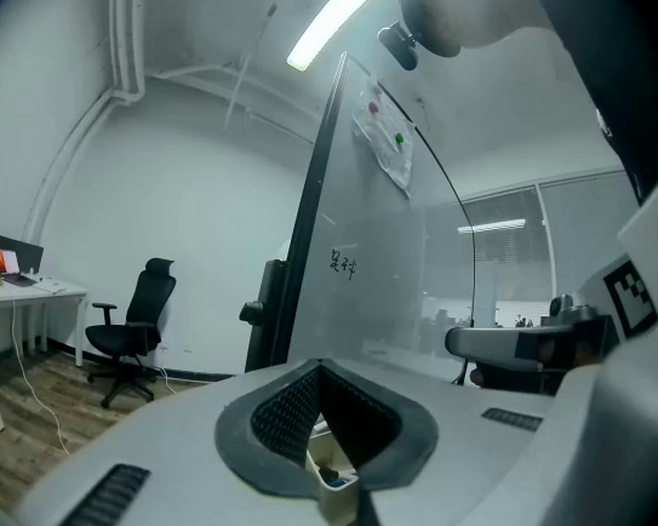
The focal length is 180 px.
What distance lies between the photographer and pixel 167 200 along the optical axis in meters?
1.432

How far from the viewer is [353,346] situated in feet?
0.827

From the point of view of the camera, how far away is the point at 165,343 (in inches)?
52.33

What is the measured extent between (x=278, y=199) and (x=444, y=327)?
7.265ft

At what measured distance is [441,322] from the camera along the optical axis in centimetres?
52.6

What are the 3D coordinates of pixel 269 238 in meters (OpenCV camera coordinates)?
(-0.709, -0.301, 2.118)

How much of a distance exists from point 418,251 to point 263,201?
81.96 inches

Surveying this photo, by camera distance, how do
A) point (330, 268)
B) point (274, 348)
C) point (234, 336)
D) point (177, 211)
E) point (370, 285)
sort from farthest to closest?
point (234, 336) → point (177, 211) → point (370, 285) → point (330, 268) → point (274, 348)

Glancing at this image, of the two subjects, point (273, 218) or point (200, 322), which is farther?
point (273, 218)

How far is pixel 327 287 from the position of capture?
227 millimetres

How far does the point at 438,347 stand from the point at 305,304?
0.532 meters

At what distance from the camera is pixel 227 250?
5.913 feet

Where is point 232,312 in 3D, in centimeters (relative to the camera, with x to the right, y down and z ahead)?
(-104.7, 52.7, 179.2)

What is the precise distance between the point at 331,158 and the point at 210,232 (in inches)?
75.67

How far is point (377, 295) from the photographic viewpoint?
11.55 inches

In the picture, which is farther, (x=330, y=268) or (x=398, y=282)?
(x=398, y=282)

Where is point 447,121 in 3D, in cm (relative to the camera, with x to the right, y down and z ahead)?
(154.8, -185.0, 182.4)

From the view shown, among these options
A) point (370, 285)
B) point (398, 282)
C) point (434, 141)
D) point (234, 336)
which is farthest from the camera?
point (434, 141)

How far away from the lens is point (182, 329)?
145.4 cm

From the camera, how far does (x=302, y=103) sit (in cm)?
195.8

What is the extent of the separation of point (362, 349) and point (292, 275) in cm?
17.0

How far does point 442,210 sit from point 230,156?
7.483 ft
